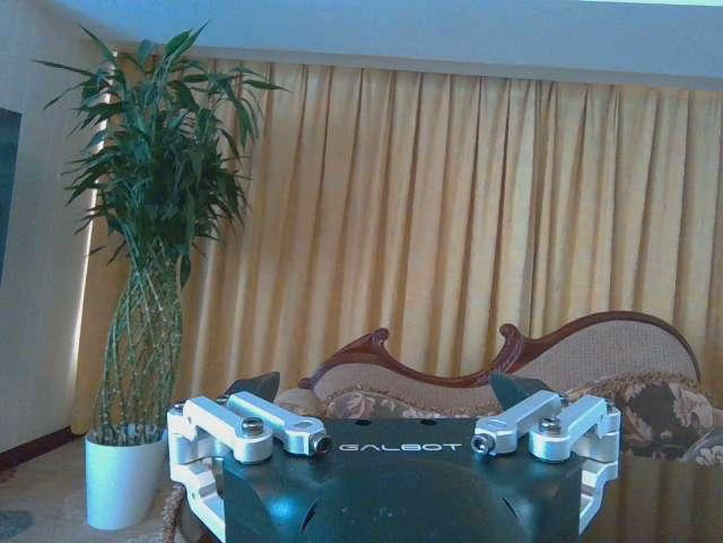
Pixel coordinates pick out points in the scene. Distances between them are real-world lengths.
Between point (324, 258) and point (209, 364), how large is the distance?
0.900 metres

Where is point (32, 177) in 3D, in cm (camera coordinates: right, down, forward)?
(-165.9, -49.8, 221.6)

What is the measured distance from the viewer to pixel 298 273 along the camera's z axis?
2587mm

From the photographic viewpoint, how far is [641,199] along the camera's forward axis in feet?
8.163

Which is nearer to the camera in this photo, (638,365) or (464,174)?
(638,365)

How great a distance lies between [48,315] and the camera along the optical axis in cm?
239.6

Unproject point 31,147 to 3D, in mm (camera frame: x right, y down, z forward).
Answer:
(-1646, -638, 2192)

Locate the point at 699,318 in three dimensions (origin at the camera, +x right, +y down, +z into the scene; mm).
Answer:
(1846, 230, 2426)

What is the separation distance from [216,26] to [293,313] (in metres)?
1.555

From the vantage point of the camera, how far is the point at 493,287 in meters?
2.472

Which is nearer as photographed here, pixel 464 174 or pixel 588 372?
pixel 588 372

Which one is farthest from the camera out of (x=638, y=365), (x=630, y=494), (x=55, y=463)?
(x=55, y=463)

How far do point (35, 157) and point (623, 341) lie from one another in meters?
2.903

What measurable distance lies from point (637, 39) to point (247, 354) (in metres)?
2.486

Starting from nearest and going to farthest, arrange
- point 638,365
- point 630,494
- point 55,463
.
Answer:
1. point 630,494
2. point 638,365
3. point 55,463

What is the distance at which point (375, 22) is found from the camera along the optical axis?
6.687ft

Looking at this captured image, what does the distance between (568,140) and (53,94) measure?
8.953 feet

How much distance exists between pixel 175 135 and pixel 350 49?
105.8 cm

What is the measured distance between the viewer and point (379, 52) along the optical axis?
7.717 ft

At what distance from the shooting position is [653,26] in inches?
73.60

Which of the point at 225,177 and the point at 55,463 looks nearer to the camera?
the point at 225,177

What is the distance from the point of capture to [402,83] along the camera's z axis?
8.506 ft

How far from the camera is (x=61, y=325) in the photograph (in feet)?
8.174
